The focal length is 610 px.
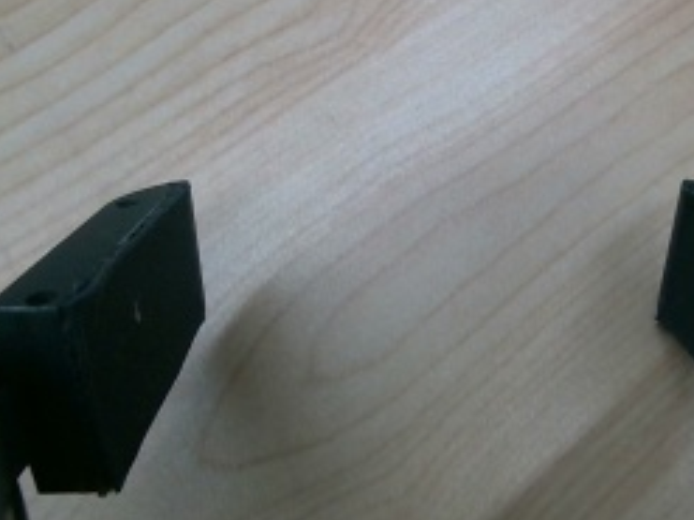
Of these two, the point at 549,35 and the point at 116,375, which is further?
the point at 549,35

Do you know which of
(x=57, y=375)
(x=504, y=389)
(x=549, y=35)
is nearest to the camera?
(x=57, y=375)

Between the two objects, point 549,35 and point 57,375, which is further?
point 549,35

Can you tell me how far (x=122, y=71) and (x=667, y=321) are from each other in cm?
11.9

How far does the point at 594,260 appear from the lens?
10.4 centimetres

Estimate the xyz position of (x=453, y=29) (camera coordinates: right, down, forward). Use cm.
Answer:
(2.2, -4.8, 12.4)

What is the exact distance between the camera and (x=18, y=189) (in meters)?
0.127

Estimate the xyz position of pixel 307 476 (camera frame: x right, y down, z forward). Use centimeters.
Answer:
(-0.6, 3.5, 10.0)

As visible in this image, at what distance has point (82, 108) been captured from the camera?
5.17 inches

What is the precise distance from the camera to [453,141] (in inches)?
4.54

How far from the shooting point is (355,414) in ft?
0.334

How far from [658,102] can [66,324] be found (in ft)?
0.350

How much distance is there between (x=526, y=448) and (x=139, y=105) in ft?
0.330

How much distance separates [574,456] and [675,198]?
1.95 inches

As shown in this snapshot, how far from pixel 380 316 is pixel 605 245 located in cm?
4.1

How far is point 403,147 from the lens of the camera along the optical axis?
0.117 m

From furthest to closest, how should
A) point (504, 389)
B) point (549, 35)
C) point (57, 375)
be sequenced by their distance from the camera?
point (549, 35)
point (504, 389)
point (57, 375)

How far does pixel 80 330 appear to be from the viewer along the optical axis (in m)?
0.069

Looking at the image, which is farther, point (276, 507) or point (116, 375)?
point (276, 507)

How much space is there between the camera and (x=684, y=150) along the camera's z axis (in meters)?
0.108

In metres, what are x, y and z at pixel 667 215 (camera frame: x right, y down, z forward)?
(0.057, -0.008, 0.104)

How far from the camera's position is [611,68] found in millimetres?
116

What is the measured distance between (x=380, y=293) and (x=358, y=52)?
0.172 ft
